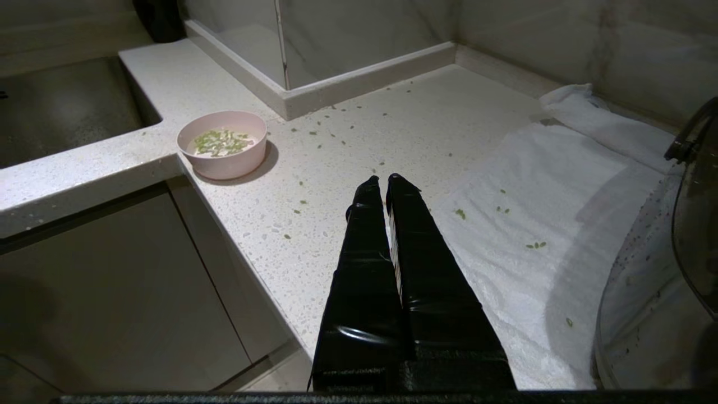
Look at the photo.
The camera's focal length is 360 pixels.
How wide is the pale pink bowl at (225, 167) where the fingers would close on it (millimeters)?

120 mm

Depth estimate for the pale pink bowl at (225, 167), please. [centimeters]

46.4 cm

